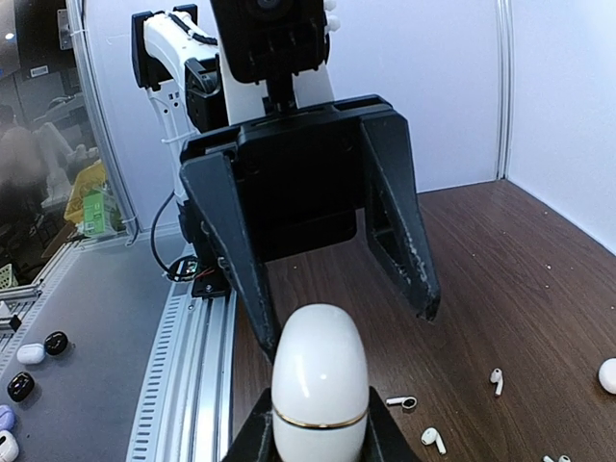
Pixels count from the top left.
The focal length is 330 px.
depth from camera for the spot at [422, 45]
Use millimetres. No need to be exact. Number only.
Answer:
646
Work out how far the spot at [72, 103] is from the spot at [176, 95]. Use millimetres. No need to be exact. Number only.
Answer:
476
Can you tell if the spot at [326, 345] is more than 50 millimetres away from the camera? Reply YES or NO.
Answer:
YES.
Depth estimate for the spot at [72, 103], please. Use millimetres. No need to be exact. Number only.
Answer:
628
